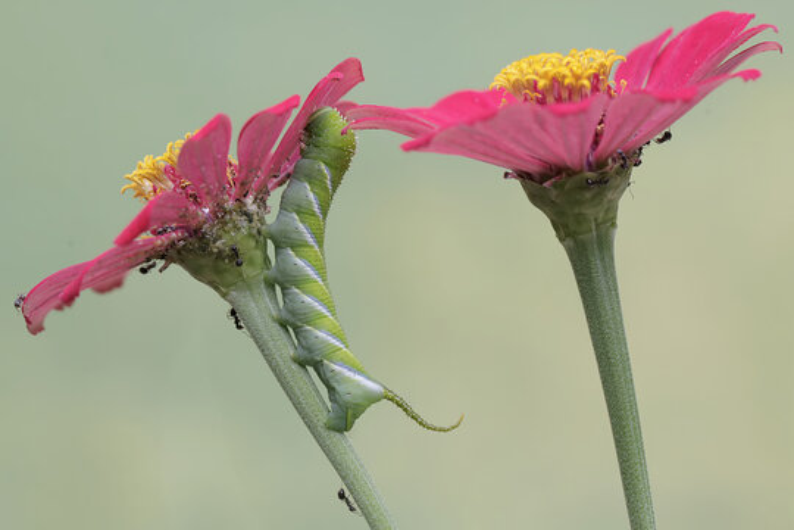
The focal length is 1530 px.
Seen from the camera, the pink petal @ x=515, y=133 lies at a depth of 22 centimetres.
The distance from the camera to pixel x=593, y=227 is 25 centimetres.
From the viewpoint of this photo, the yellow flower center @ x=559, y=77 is 25 centimetres away.
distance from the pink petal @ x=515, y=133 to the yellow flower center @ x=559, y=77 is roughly 3 centimetres
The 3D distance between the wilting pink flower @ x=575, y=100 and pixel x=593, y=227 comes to 2 centimetres.
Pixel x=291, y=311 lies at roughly 25 centimetres from the camera.
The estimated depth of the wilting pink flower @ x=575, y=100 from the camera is 25 centimetres.
